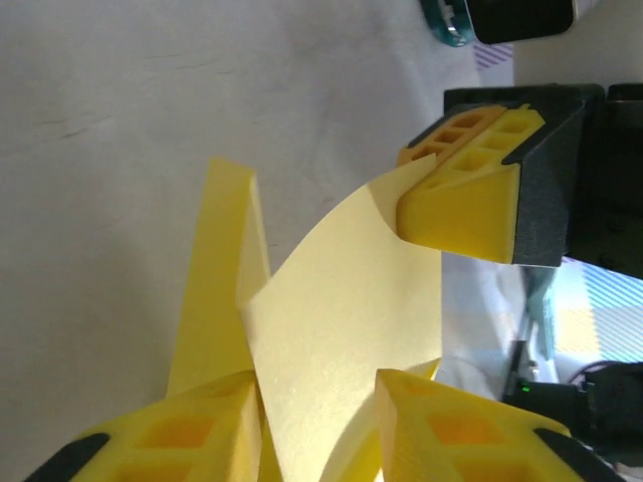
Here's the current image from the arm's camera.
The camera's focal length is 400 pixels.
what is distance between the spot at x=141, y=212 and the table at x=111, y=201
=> Around 1.0 cm
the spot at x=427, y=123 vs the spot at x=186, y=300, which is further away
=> The spot at x=427, y=123
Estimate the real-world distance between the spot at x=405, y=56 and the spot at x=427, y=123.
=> Around 6.1 cm
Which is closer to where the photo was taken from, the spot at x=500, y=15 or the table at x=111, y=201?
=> The table at x=111, y=201
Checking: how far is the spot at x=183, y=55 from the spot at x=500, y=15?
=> Around 12.5 cm
